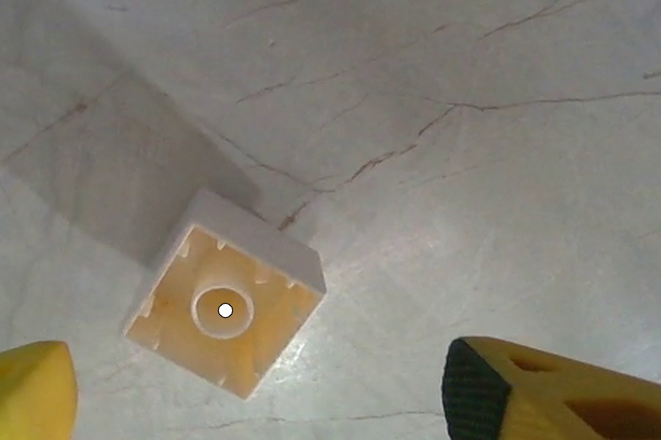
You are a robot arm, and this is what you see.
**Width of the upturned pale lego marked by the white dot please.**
Around 3.2 cm across.

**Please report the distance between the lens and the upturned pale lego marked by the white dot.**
Roughly 12.1 cm from the viewpoint.

